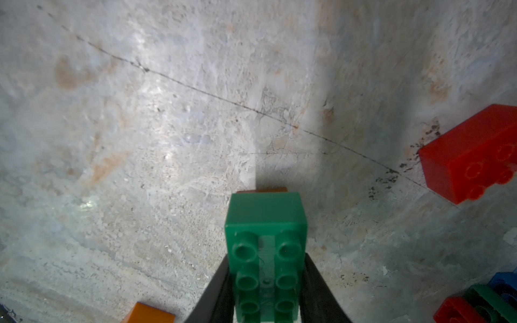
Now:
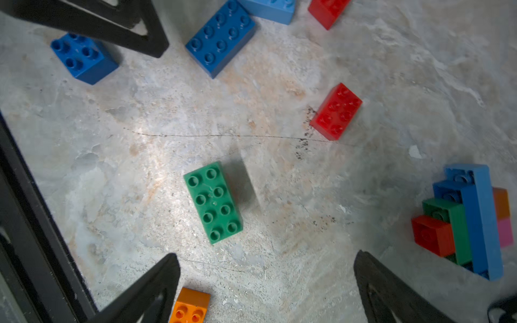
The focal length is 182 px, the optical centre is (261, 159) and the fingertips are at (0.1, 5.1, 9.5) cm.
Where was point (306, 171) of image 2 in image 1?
[369, 217]
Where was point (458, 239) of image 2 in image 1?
out of view
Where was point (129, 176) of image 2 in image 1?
[52, 126]
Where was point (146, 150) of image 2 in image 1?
[95, 86]
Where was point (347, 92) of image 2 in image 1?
out of view
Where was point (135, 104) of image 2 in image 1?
out of view
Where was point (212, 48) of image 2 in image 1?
out of view
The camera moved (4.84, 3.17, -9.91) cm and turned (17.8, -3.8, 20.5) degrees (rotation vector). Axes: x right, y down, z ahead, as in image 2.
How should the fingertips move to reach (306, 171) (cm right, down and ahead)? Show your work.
Match in image 1: (369, 217)
Lens distortion: small
Without the rotation = (369, 217) rotated by (-17.8, 3.8, -20.5) degrees = (429, 237)
Disparity in x = 429 - 306 = 123 px
Pixels from centre = 429 - 261 = 168 px
Depth = (focal length * move right - pixels from centre * move ahead) / disparity = (182 * 4.84 - 168 * (-9.91)) / 123 = (880.88 - (-1664.88)) / 123 = 2545.76 / 123 = 20.7 cm
Right of the camera = (x - centre x) * depth / focal length = (306 - 261) * 20.7 / 182 = 5.1 cm
Down from the camera = (y - centre y) * depth / focal length = (171 - 159) * 20.7 / 182 = 1.4 cm
Offset = (right, down, depth) - fingertips = (5.1, 1.4, 20.7) - (0.1, 5.1, 9.5) = (5.0, -3.7, 11.2) cm
Between the fingers? no
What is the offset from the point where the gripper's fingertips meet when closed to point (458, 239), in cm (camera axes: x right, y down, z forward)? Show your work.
Match in image 1: out of view, so can't triangulate
Estimated depth: about 20.1 cm
Right of the camera: about 21.8 cm
Down from the camera: about 8.3 cm
Offset = (right, down, depth) - fingertips = (21.8, 8.3, 20.1) - (0.1, 5.1, 9.5) = (21.7, 3.2, 10.6) cm
Between the fingers? no
